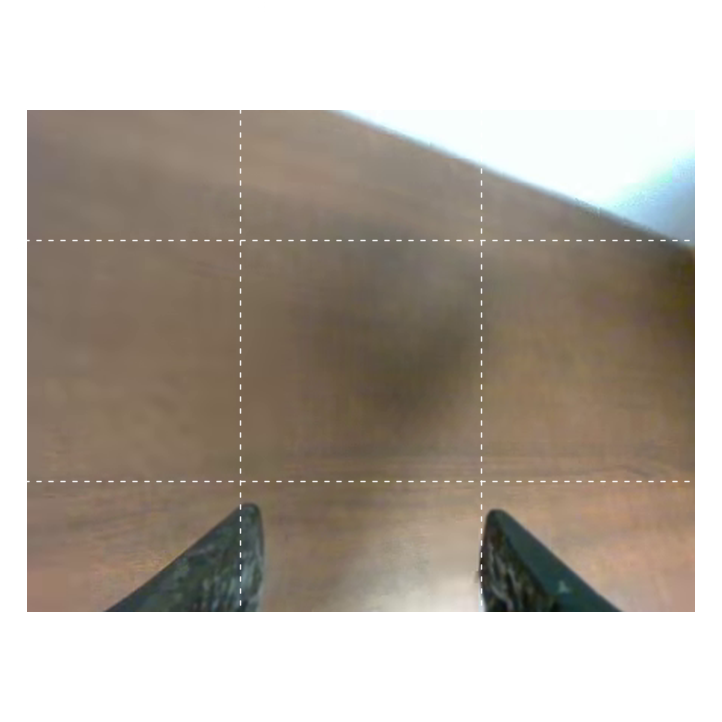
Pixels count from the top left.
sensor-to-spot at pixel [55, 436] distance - 29 centimetres
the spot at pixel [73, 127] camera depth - 36 centimetres
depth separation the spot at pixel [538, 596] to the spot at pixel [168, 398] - 26 centimetres
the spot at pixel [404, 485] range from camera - 40 centimetres
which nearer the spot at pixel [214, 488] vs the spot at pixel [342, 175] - the spot at pixel [214, 488]
